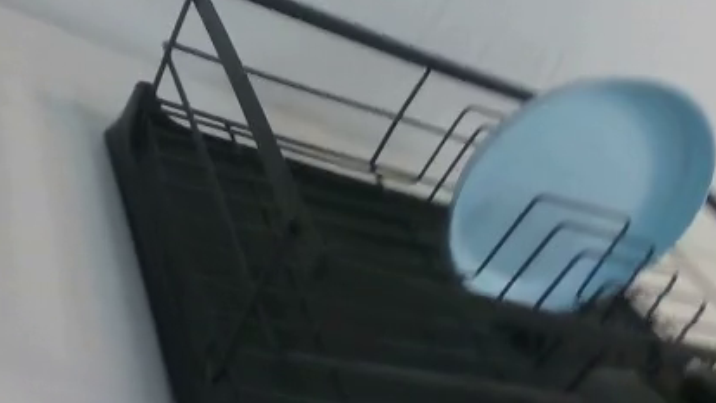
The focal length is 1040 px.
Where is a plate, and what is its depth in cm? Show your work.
Position in the image: (583, 187)
Opposite edges: (466, 282), (691, 100)
Span in the image = sqrt((691 - 466)^2 + (282 - 100)^2) = 289 px
Physical span ≈ 17.8 cm
Depth = focal length * physical span / span in the image = 1040 * 17.8 / 289 = 64.1 cm
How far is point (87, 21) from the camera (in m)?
0.758
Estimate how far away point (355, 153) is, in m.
0.832
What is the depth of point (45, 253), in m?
0.534
